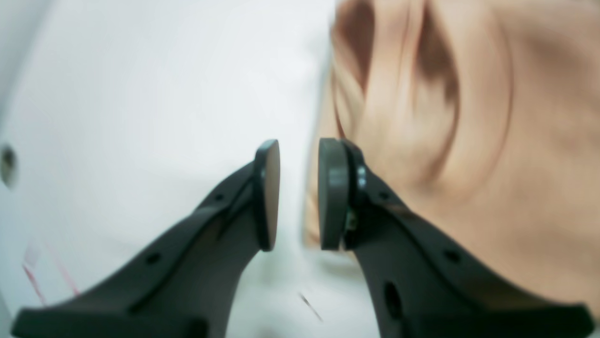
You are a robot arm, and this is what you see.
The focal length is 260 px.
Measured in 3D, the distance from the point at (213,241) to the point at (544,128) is 19.0 cm.
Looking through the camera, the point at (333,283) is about 19.9 cm away.
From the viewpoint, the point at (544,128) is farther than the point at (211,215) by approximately 7.3 cm.
